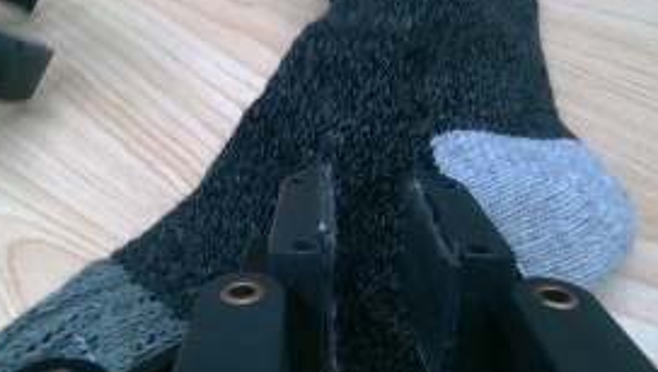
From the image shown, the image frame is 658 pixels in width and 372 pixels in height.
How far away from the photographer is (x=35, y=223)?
0.531ft

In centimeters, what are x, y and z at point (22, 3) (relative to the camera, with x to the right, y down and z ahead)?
(-13.2, -7.9, 22.6)

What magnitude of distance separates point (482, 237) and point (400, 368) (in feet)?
0.134

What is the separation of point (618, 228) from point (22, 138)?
0.190 m

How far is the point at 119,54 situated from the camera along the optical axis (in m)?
0.211

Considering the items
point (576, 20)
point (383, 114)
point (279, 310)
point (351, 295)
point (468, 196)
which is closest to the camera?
point (279, 310)

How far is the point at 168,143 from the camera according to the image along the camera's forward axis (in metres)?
0.179

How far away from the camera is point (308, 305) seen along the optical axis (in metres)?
0.075

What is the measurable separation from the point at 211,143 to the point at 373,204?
71 mm

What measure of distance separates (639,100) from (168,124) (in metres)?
0.161

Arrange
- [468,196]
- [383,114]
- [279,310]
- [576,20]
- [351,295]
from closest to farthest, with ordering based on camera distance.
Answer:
1. [279,310]
2. [468,196]
3. [351,295]
4. [383,114]
5. [576,20]

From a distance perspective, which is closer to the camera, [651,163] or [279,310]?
[279,310]

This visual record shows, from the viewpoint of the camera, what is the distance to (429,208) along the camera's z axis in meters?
0.089

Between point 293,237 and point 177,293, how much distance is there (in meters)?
0.055

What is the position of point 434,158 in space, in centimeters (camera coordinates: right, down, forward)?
(2.8, -0.7, 14.1)

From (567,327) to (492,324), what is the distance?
13 mm

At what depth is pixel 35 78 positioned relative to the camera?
189mm

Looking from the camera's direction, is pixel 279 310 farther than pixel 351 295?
No

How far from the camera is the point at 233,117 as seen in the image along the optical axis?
18.5 centimetres

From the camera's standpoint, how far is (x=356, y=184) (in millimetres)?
135

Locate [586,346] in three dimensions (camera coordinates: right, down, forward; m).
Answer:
(0.029, 0.018, 0.059)

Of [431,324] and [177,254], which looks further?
[177,254]

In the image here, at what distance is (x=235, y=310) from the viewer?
0.066m
